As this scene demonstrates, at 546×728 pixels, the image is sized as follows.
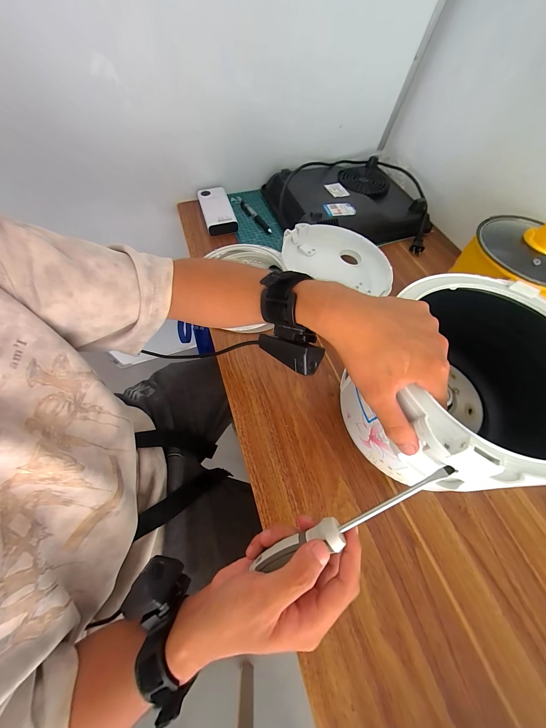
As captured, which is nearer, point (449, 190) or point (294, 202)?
point (294, 202)

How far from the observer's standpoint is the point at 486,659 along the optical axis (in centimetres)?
25.6

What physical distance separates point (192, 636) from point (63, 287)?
305 millimetres

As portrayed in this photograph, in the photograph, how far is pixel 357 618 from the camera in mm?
263

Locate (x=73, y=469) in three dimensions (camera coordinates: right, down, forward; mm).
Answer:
(-191, 101, 239)

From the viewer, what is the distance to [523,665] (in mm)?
257

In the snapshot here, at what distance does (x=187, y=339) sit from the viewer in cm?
94.3

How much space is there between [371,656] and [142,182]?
5.055 ft

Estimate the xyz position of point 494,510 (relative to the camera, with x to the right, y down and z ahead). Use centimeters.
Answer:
(28.4, 18.7, 32.1)

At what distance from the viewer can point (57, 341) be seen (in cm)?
24.3

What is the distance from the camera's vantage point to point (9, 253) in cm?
20.0

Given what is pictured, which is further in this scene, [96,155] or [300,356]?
[96,155]

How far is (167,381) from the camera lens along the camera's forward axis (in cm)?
55.1

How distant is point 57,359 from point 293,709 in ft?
3.71

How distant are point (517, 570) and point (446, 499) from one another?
0.10 metres

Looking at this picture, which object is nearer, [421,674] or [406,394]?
[406,394]

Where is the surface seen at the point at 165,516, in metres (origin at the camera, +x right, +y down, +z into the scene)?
(-0.166, 0.236, 0.389)

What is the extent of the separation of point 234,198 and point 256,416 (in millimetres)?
580

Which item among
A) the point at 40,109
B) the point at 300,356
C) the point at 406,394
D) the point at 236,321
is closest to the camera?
the point at 406,394

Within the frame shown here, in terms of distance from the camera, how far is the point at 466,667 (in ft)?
0.81

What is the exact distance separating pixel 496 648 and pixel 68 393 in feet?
1.69

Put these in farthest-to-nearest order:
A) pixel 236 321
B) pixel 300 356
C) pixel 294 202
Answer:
pixel 294 202
pixel 236 321
pixel 300 356

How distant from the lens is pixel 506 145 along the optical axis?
639 mm
